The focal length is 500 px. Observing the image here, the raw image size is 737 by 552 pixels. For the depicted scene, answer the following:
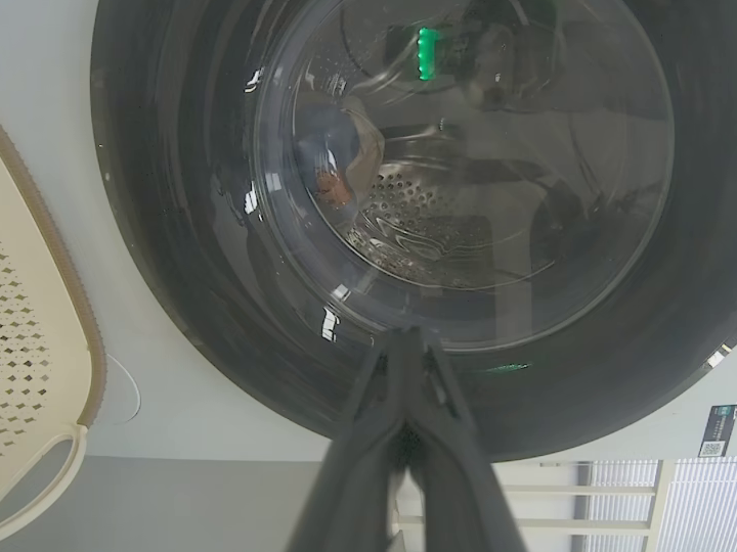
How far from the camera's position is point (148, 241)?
1.254ft

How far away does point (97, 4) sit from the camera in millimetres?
328

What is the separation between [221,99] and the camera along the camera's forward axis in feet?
1.141

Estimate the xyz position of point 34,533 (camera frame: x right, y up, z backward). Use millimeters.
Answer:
(-349, -270, -540)

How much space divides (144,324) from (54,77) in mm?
213

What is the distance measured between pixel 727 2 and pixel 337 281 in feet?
1.085

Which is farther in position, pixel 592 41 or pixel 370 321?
pixel 370 321

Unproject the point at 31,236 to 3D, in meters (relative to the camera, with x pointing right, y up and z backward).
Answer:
(-0.268, 0.031, -0.424)

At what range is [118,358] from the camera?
50.3 centimetres

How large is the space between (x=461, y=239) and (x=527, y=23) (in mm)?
159

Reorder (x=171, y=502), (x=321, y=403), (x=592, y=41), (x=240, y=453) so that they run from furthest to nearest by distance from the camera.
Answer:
(x=171, y=502)
(x=240, y=453)
(x=321, y=403)
(x=592, y=41)

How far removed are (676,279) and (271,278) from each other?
30.4 cm

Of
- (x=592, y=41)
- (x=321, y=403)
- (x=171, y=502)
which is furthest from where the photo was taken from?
(x=171, y=502)

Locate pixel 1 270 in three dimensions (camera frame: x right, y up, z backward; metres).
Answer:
(-0.302, 0.004, -0.438)

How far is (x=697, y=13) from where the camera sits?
27.4cm

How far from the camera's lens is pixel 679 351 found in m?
0.348

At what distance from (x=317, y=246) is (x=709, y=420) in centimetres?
38.6

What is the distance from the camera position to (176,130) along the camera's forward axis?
0.348 metres

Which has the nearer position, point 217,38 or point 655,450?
point 217,38

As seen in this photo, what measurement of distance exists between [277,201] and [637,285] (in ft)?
0.945

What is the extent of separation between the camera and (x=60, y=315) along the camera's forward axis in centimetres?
45.3

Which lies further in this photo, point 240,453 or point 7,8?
point 240,453

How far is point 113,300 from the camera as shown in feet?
1.541
